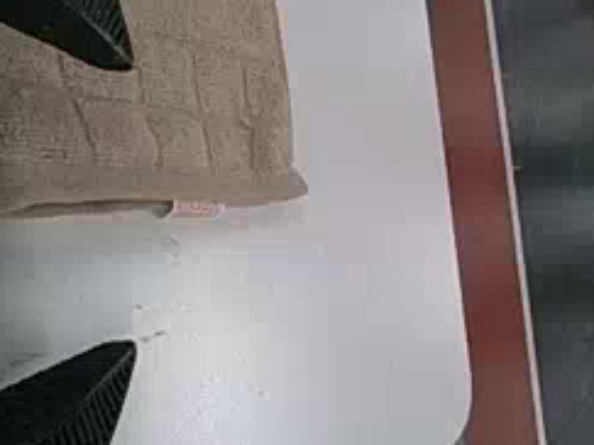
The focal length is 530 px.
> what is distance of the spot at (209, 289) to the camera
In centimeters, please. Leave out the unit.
24.6
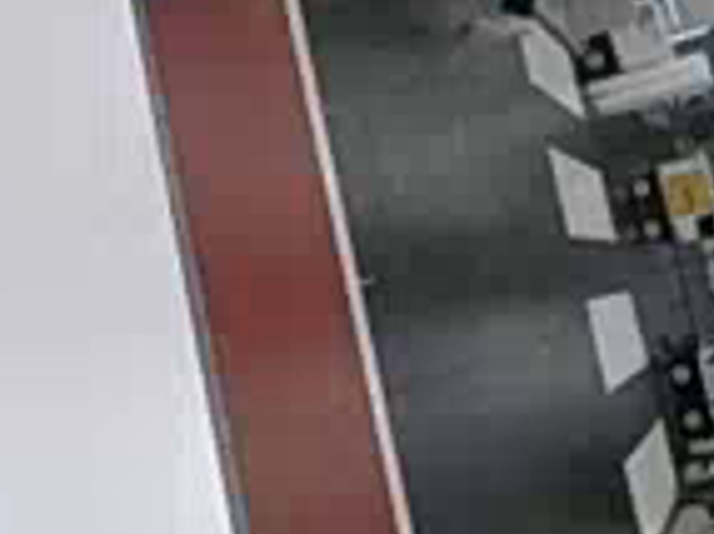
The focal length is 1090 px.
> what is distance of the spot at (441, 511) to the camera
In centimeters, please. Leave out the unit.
346.1
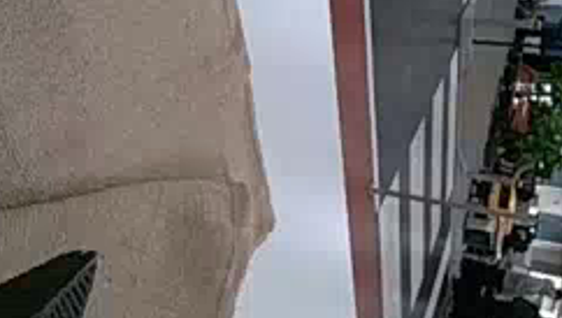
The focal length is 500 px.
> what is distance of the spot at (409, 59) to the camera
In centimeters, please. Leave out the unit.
425.8
